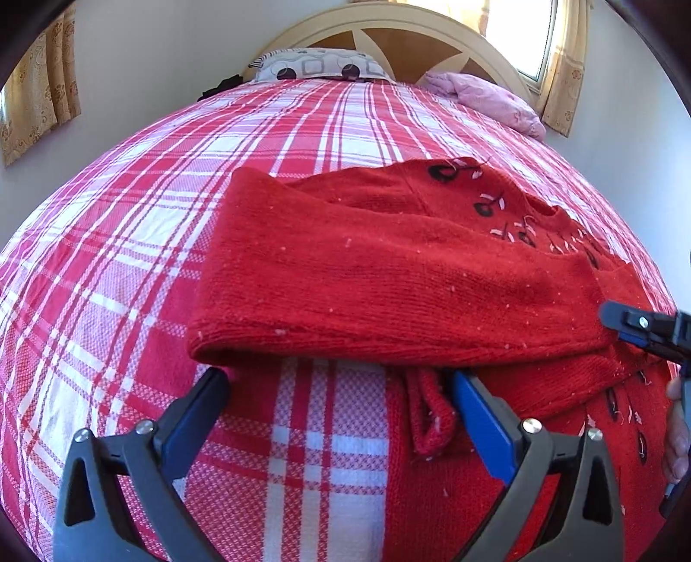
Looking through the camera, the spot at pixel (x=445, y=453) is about 8.3 cm away.
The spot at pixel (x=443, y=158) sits 26.5 cm from the camera.
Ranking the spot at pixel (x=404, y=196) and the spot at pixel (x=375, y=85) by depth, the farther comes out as the spot at pixel (x=375, y=85).
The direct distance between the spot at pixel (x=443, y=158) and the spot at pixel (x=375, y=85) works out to 79.3 cm.
